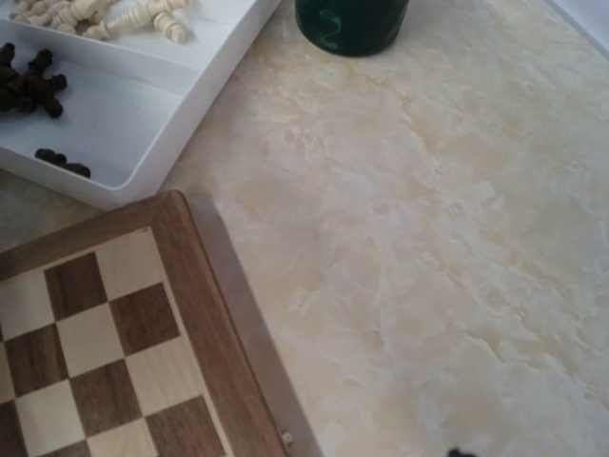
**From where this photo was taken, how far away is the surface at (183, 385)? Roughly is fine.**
~22 centimeters.

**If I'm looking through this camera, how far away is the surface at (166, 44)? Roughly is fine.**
~35 centimeters.

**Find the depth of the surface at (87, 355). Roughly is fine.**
~22 centimeters.

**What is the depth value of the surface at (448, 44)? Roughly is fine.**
~37 centimeters.

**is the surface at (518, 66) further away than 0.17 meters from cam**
Yes.

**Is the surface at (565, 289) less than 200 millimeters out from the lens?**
No.

